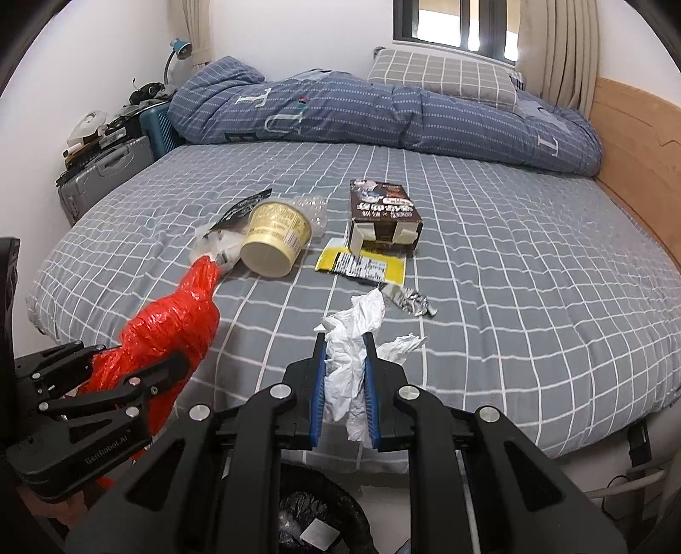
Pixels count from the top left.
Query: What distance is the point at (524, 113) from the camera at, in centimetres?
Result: Looks like 66.3 cm.
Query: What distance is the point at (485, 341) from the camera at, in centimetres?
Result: Looks like 24.8 cm.
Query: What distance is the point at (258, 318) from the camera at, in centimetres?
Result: Looks like 26.7 cm.
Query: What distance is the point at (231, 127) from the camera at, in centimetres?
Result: Looks like 83.1 cm.
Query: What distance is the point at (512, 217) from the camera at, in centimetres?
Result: Looks like 45.5 cm.
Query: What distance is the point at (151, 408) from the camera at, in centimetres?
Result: Looks like 12.0 cm.
